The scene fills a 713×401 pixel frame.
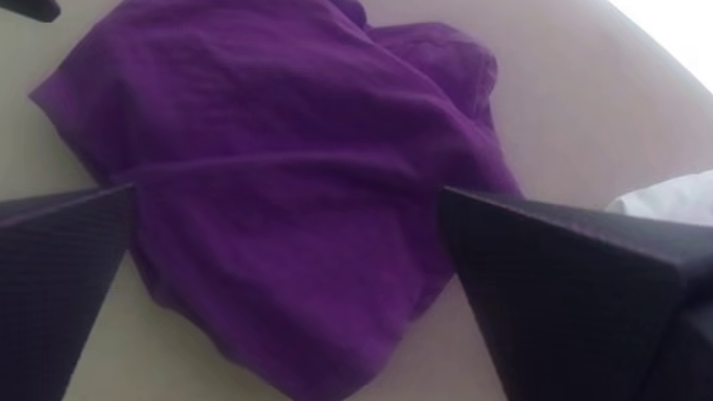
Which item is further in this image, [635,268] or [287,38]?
[287,38]

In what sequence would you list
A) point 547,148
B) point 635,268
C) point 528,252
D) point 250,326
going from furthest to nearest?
1. point 547,148
2. point 250,326
3. point 528,252
4. point 635,268

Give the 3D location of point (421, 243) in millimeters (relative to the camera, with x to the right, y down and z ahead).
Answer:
(35, 24, 264)

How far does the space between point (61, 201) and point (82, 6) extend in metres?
0.328

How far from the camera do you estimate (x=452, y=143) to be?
9.87 inches

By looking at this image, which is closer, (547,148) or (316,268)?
(316,268)

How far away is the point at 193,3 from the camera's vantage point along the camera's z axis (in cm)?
26.2

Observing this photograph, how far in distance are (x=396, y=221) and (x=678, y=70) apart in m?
0.319

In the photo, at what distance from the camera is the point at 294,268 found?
0.811 feet

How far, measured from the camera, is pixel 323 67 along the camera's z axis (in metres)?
0.248

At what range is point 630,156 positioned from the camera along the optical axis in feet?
1.131

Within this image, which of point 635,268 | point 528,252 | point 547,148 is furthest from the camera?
point 547,148

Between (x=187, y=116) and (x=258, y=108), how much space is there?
0.039m

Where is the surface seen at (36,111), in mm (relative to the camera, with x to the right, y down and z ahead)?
(-233, -54, 297)

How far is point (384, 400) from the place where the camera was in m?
0.296

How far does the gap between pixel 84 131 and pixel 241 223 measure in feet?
0.378

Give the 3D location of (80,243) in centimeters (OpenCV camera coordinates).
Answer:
(-4.8, 1.0, 7.7)

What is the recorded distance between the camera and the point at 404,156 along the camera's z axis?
0.841 ft

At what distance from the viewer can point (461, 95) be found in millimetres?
267

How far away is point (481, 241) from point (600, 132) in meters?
0.305

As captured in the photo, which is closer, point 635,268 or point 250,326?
point 635,268

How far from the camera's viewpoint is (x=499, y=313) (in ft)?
0.294

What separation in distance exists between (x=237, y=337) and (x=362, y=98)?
5.53 inches
